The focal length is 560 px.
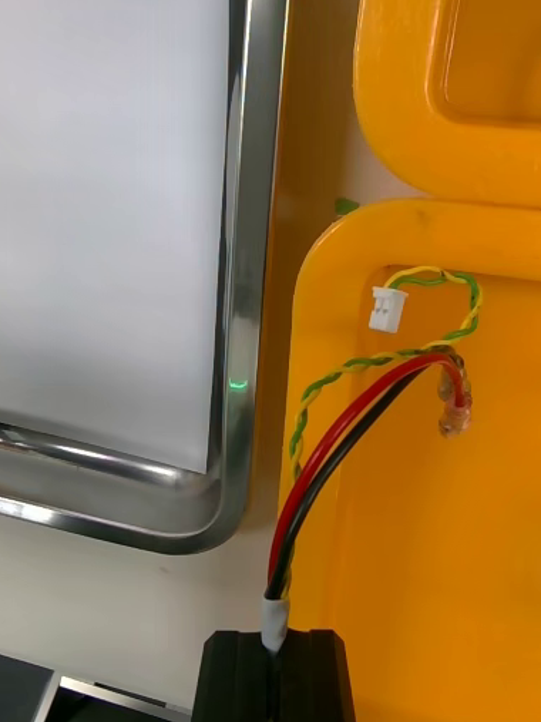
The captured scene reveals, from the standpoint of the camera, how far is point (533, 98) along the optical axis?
167 mm

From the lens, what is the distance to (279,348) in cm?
21.8

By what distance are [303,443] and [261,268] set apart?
0.190ft

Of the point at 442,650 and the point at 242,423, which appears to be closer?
the point at 242,423

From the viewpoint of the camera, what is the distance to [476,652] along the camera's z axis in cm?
24.5

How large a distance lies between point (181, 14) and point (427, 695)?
0.300 m

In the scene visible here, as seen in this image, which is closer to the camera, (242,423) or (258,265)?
(258,265)

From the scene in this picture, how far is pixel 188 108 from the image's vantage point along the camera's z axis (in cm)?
19.1

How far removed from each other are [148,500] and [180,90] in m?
0.158

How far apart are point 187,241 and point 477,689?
0.237 m

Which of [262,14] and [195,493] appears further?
[195,493]

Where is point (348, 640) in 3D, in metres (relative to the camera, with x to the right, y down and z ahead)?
(0.037, 0.132, 0.261)

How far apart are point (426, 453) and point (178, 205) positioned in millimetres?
132

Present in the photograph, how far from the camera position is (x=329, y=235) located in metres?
0.132

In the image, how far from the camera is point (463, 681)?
0.253 m

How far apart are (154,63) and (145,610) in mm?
253

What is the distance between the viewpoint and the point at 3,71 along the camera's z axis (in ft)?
0.663

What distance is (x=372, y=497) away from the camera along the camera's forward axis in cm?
23.0

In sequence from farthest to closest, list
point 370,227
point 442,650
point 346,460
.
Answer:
1. point 442,650
2. point 346,460
3. point 370,227

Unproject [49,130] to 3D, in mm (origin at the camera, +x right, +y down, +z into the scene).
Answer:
(-81, -84, 206)

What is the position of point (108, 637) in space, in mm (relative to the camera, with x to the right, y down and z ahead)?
(-89, 153, 307)

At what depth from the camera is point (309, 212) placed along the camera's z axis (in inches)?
7.79

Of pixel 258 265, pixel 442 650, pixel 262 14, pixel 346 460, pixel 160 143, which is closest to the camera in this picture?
pixel 262 14
